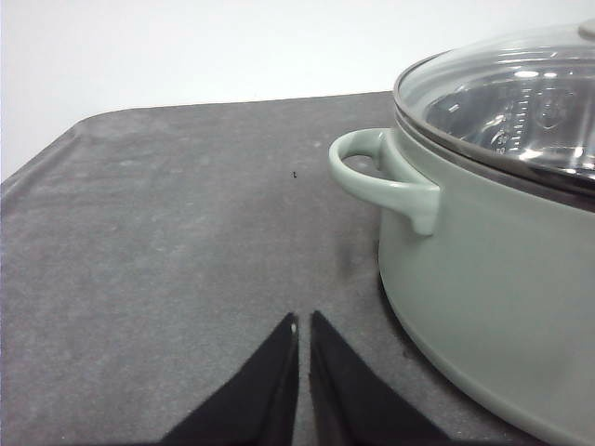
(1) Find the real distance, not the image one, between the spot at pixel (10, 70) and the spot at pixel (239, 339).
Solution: 0.683 m or so.
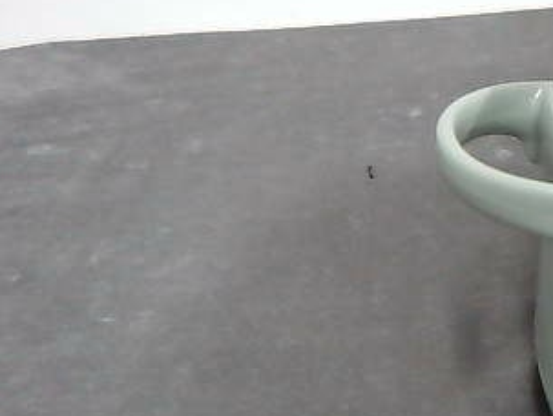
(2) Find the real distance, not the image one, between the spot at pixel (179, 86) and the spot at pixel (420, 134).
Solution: 0.216 m or so.
